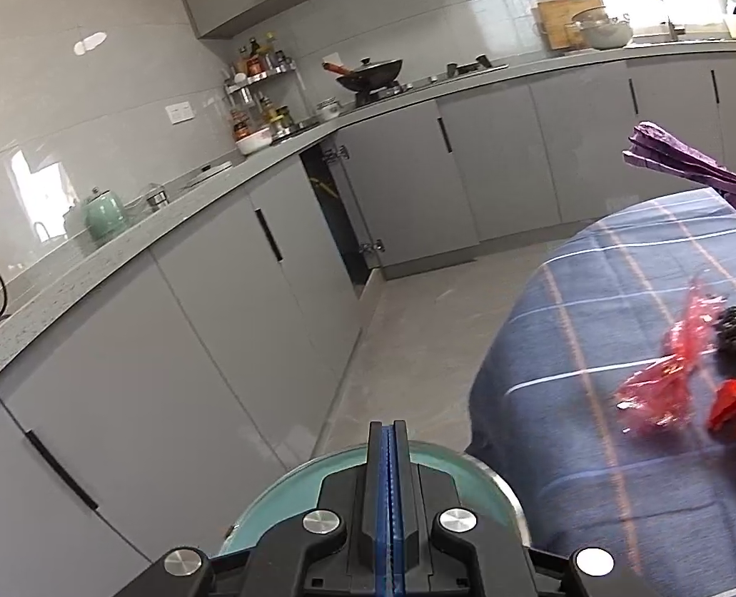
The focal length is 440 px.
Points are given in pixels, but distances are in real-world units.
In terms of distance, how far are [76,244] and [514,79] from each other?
1.67 m

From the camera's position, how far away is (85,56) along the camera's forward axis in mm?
1194

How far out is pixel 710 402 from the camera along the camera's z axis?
0.22 metres

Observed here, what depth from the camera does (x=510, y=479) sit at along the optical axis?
27.7 centimetres

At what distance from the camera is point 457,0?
1.85m

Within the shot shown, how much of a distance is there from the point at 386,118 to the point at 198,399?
1378 millimetres

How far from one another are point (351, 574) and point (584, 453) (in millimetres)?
208

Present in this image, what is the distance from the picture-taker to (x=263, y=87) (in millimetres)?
2221

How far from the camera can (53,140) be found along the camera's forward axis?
1.08 metres

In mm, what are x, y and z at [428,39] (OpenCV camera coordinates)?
(299, -1341, 1978)

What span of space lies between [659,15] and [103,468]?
2.82 metres

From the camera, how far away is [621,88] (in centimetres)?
142.3

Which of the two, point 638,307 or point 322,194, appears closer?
point 638,307

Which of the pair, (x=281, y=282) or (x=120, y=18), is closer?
(x=281, y=282)

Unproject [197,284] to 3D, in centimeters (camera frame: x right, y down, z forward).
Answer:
(-34.2, -3.0, 83.9)

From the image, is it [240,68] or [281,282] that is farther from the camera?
[240,68]

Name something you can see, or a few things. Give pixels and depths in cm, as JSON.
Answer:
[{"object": "pink cellophane wrapper", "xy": [668, 372], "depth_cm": 22.1}, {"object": "teal bin", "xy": [275, 501], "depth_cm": 32.0}]

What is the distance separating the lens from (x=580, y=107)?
1.51m
